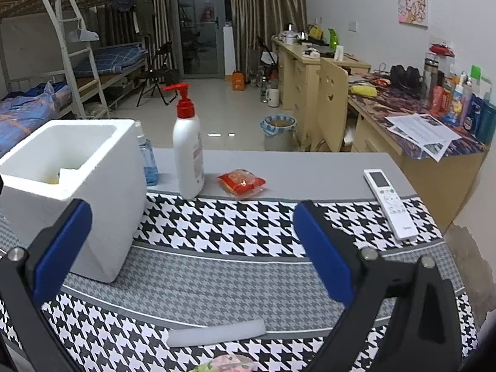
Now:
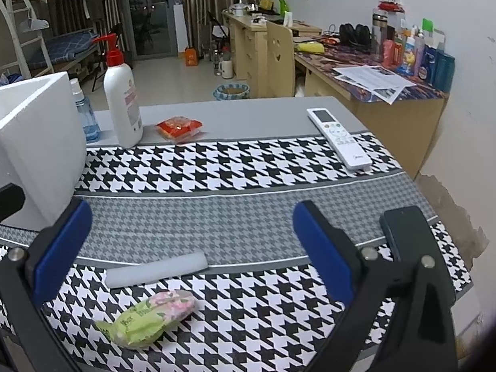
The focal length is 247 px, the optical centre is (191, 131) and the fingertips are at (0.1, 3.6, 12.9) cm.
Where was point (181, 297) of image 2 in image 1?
[242, 363]
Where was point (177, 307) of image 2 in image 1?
out of view
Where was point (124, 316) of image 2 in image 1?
out of view
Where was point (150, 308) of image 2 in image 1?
out of view
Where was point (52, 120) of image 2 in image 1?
[119, 173]
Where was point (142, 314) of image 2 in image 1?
out of view
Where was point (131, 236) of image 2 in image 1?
[193, 298]
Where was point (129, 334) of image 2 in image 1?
out of view
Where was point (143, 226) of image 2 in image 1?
[204, 289]
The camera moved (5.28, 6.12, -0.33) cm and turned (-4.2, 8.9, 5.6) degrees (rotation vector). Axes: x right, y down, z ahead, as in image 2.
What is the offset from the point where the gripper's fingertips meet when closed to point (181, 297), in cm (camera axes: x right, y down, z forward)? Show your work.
Same point in image 1: (242, 363)
Lens distortion: too large to triangulate
Estimated depth ≈ 17.8 cm
Right of the camera ≈ -0.8 cm
Down from the camera ≈ 14.4 cm
From the fingertips = (right, down, depth) - fingertips = (-0.8, 14.4, 17.8) - (0.1, 3.6, 12.9) = (-0.9, 10.8, 4.9) cm
Would the fingertips close on that exact spot? no
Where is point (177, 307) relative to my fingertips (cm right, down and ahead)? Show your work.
Same point in image 1: out of view, so can't triangulate
Estimated depth ≈ 16.6 cm
Right of the camera ≈ -1.2 cm
Down from the camera ≈ 14.5 cm
From the fingertips = (right, down, depth) - fingertips = (-1.2, 14.5, 16.6) - (0.1, 3.6, 12.9) = (-1.3, 10.9, 3.7) cm
Would the fingertips close on that exact spot? no
